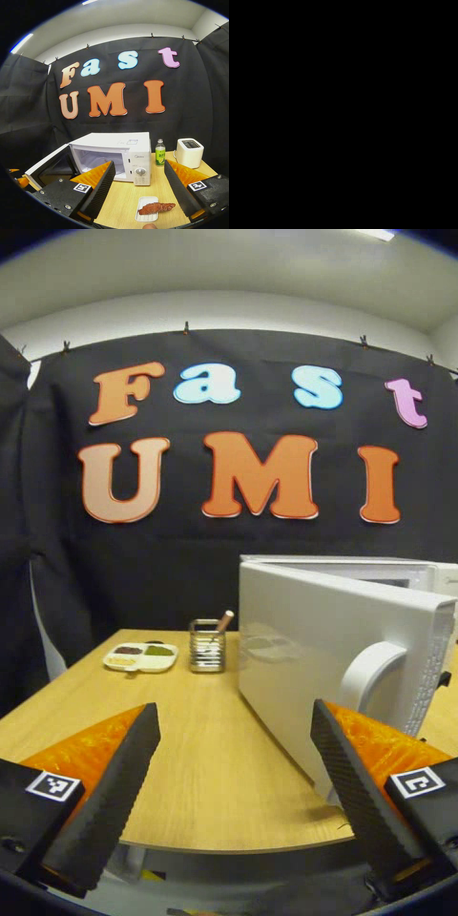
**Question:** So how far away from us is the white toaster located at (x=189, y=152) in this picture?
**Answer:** 37.5 cm

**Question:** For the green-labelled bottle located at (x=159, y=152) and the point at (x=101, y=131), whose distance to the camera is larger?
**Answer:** The point at (x=101, y=131)

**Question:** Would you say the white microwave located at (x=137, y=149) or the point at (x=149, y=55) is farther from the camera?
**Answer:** The point at (x=149, y=55)

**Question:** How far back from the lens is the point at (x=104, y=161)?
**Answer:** 61.8 cm

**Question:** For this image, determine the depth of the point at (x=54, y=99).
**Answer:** 115.3 cm

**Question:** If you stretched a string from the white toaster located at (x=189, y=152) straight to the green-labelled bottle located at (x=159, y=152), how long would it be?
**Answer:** 18.3 cm

